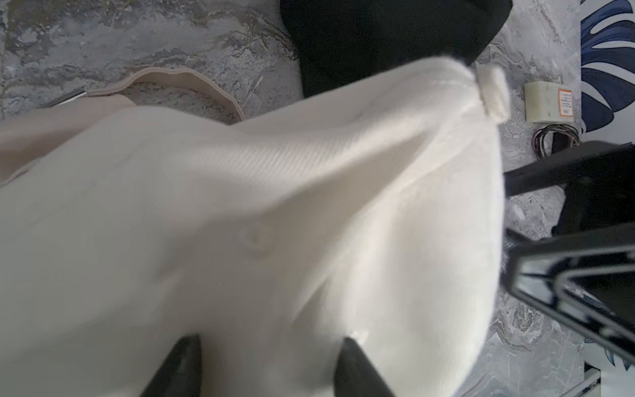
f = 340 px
> Quick one: depth of the surface at (525, 136)? Answer in a sentence.
The distance between the lens and the surface at (525, 136) is 481 mm.
> The surface at (121, 1) — depth? Answer in a sentence.
The surface at (121, 1) lies at roughly 172 mm from the camera.
> Estimate the real-world distance between the surface at (471, 94) and the surface at (121, 1). Answer in a sentence.
The actual distance between the surface at (471, 94) and the surface at (121, 1) is close to 190 mm.
> the surface at (50, 82) further than 70 mm from cam
yes
> What distance is the surface at (471, 94) from the camera at? Answer in a sentence.
The estimated depth of the surface at (471, 94) from the camera is 84 mm.
